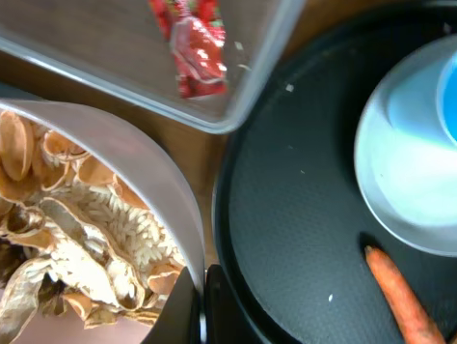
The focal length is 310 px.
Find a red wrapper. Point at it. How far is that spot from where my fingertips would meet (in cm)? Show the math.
Where the fingertips would meet: pixel (202, 281), depth ≈ 9.5 cm
Red wrapper: pixel (187, 14), depth ≈ 26.7 cm
Forward = object depth - fingertip depth = 26.7 - 9.5 = 17.2 cm
Right of the fingertips ≈ -1.5 cm
Down from the fingertips ≈ -16.8 cm
Straight-line distance = √(forward² + right² + down²) = √(17.2² + (-1.5)² + (-16.8)²) = 24.1 cm
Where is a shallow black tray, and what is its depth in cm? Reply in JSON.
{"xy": [296, 223], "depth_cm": 29.5}
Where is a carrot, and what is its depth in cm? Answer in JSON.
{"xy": [416, 325], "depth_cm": 27.8}
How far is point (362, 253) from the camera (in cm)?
29.7
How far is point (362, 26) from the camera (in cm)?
25.6
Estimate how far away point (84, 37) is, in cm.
28.4
